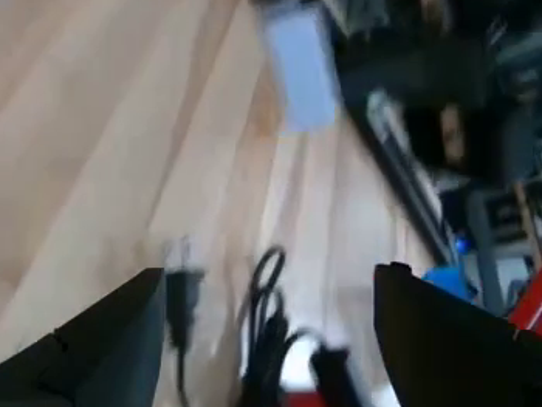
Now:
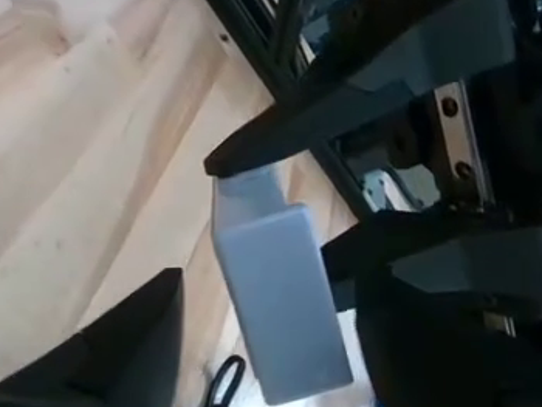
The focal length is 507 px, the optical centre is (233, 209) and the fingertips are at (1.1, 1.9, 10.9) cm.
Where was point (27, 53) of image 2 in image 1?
out of view
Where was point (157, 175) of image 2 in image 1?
[202, 83]
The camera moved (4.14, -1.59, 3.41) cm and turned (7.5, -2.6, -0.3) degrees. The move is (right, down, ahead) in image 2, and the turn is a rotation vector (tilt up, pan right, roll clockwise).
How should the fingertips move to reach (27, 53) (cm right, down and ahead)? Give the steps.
Match in image 1: out of view, so can't triangulate
Depth ~ 26.2 cm
Right of the camera ~ -10.8 cm
Down from the camera ~ -8.1 cm
Offset = (right, down, depth) - fingertips = (-10.8, -8.1, 26.2) - (1.1, 1.9, 10.9) = (-11.9, -10.0, 15.3) cm
Between the fingers? no
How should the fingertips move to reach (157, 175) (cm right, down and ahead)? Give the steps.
Match in image 1: (202, 83)
Lens distortion: small
With the camera's turn undone = (202, 83) rotated by (-7.5, 2.6, 0.3) degrees = (226, 152)
Parallax in x = 226 - 157 = 69 px
Pixels from centre = 226 - 233 = -7 px
Depth = (focal length * move right - pixels from centre * move ahead) / parallax = (507 * 4.14 - (-7) * 3.41) / 69 = (2098.98 - (-23.87)) / 69 = 2122.85 / 69 = 30.8 cm
Right of the camera = (x - centre x) * depth / focal length = (157 - 233) * 30.8 / 507 = -4.6 cm
Down from the camera = (y - centre y) * depth / focal length = (175 - 209) * 30.8 / 507 = -2.1 cm
Offset = (right, down, depth) - fingertips = (-4.6, -2.1, 30.8) - (1.1, 1.9, 10.9) = (-5.7, -4.0, 19.9) cm
Between the fingers? no
